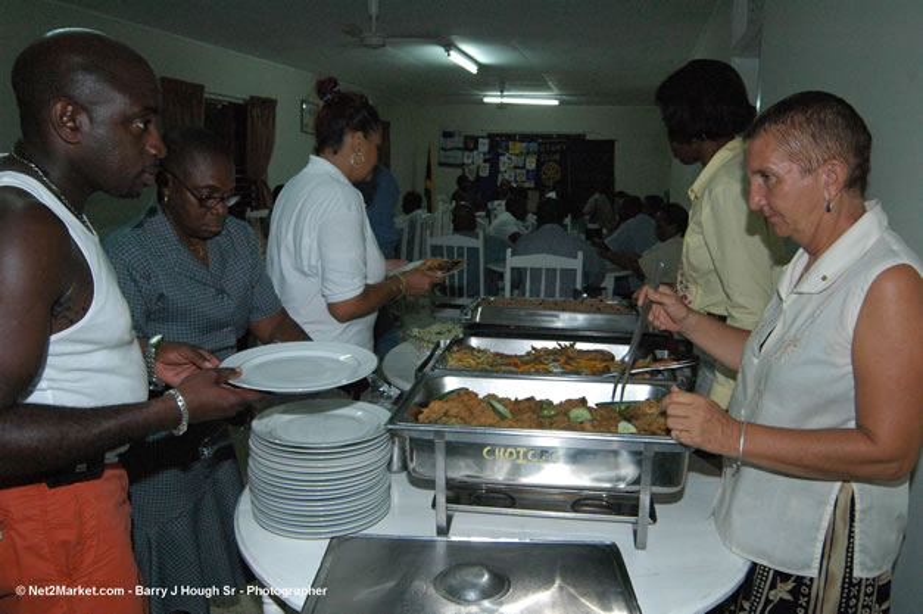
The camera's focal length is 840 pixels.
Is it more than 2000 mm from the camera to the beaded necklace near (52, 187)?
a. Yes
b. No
b
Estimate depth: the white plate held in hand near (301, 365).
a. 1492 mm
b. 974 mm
a
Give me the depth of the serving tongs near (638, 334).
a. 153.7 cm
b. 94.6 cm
a
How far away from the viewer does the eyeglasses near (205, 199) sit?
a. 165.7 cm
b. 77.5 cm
a
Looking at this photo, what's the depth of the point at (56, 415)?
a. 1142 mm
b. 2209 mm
a
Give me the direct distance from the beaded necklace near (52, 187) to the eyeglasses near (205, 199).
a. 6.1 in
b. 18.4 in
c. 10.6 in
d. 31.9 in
b
